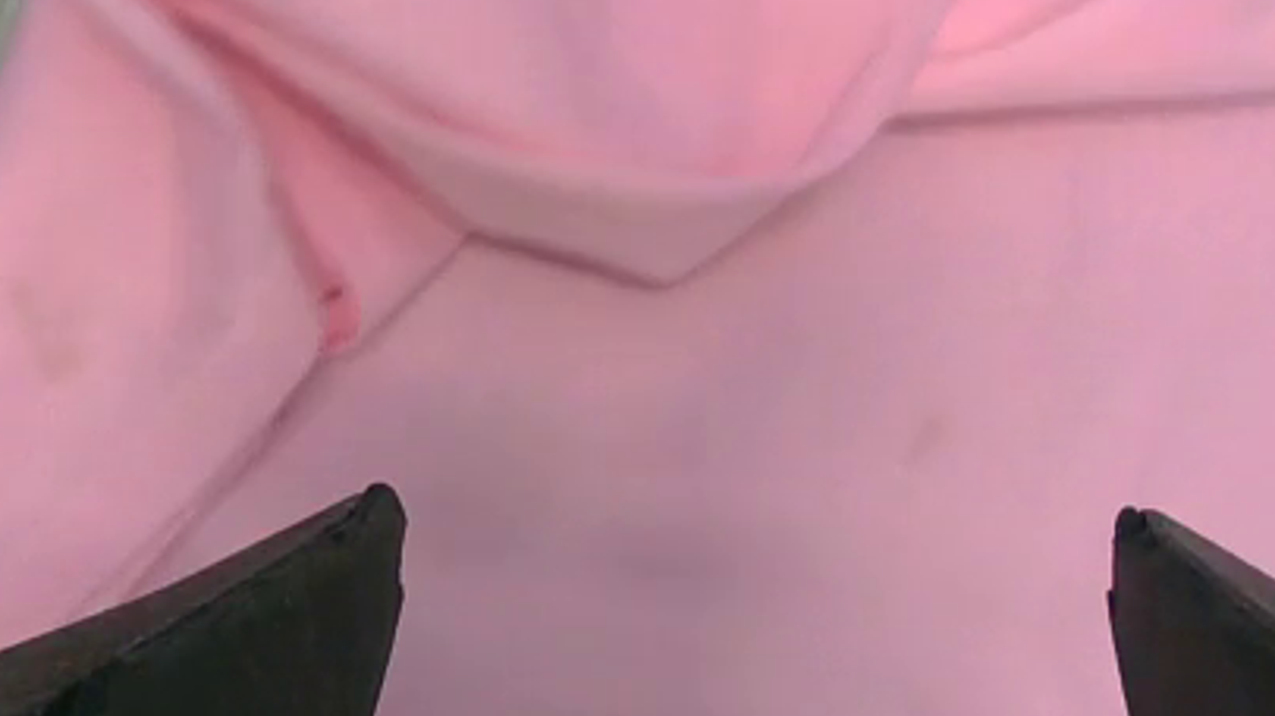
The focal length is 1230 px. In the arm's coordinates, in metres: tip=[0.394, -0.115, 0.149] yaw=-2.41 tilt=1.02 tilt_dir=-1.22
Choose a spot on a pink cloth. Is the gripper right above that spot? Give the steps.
Pink cloth: at (777, 221)
Spot straight below the gripper: (459, 478)
Gap right in the picture ≈ 0.075 m
Gap up in the picture ≈ 0.062 m
Picture right, in the arm's axes = (cos(yaw), sin(yaw)) = (cos(-2.41), sin(-2.41)) = (-0.744, -0.668)
Picture up, in the arm's axes = (-sin(yaw), cos(yaw)) = (0.668, -0.744)
Move = gap right × picture right + gap up × picture up = 0.075 × (-0.744, -0.668) + 0.062 × (0.668, -0.744) = (-0.014, -0.096) m
Target = tip + move = (0.394, -0.115) + (-0.014, -0.096) = (0.380, -0.211) m
Distance to move = √((-0.014)² + (-0.096)²) = 0.097 m
Lined up (within 0.02 m)? 0.097 ≥ 0.02, so no
